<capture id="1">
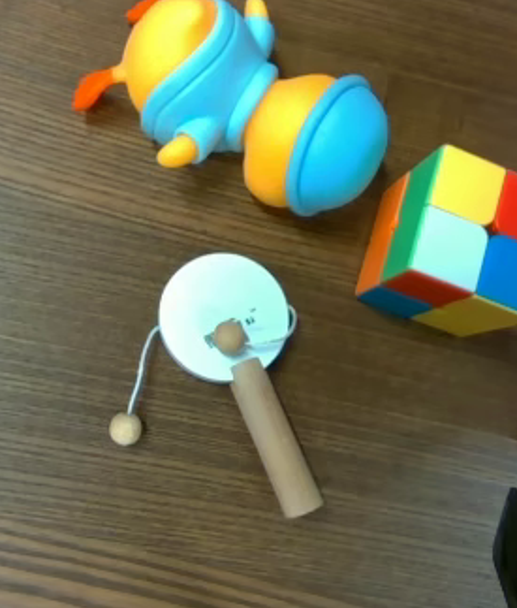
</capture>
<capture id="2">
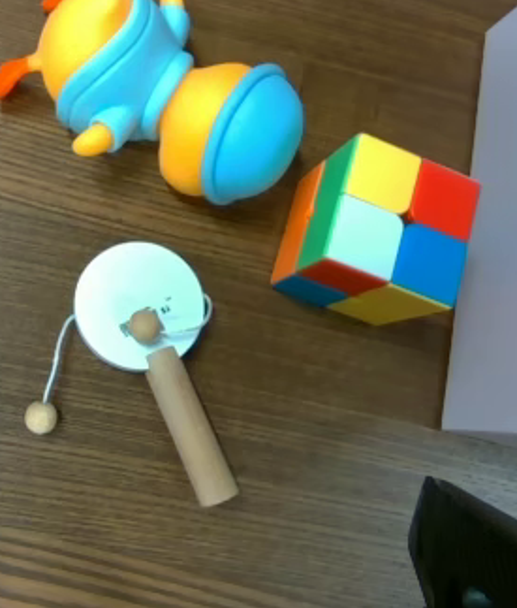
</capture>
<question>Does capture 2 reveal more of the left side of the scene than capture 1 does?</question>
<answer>No</answer>
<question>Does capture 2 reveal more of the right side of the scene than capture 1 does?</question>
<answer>Yes</answer>
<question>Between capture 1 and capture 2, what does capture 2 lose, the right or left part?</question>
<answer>Left</answer>
